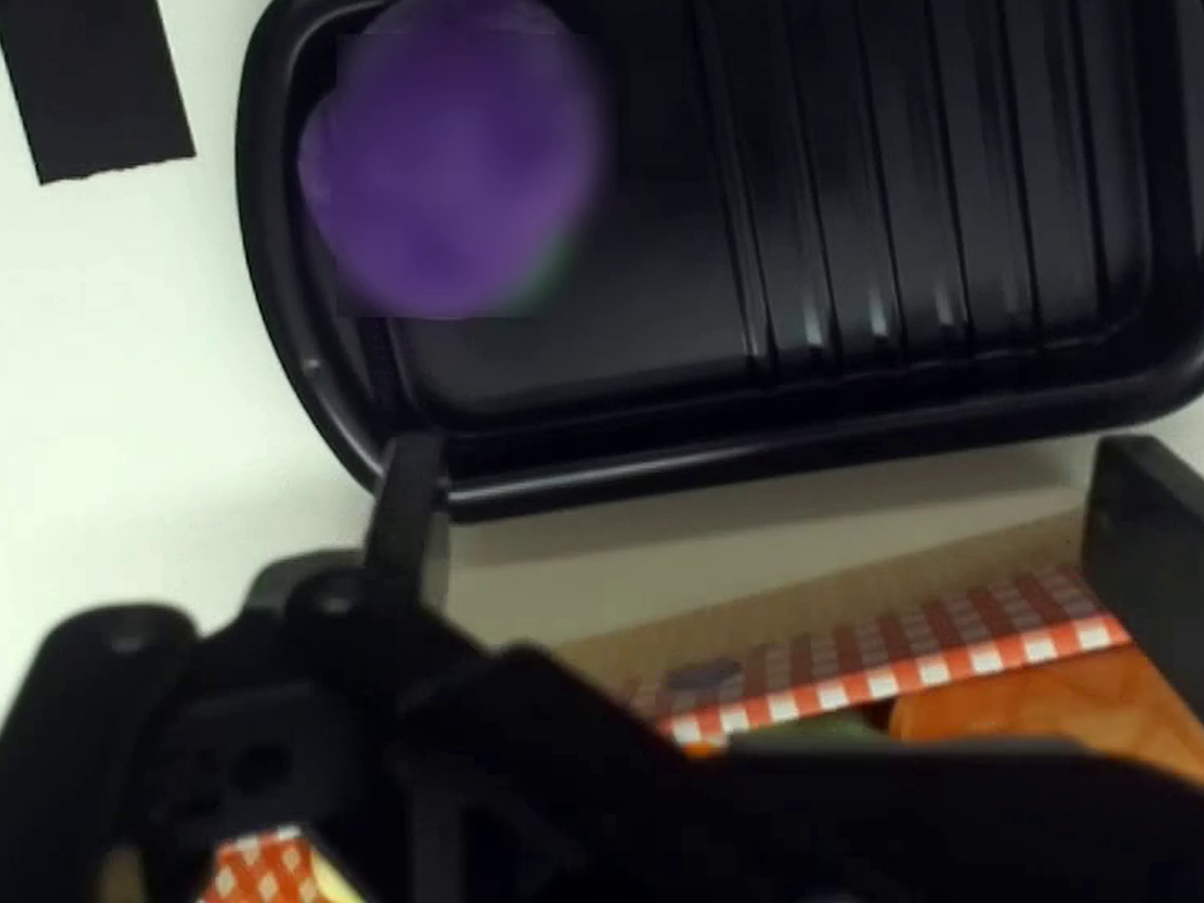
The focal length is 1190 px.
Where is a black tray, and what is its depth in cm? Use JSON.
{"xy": [915, 143], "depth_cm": 31.1}
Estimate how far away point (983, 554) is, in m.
0.323
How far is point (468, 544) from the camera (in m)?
0.360
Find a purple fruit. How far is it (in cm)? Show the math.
Pixel: (458, 161)
Edge pixels: (380, 13), (532, 290)
Span in pixels = √((532 − 380)² + (290 − 13)²) = 316 px
Real span ≈ 7.4 cm
Distance = focal length × real span ÷ span in pixels = 1190 × 7.4 ÷ 316 = 27.9 cm
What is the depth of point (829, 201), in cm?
31.8
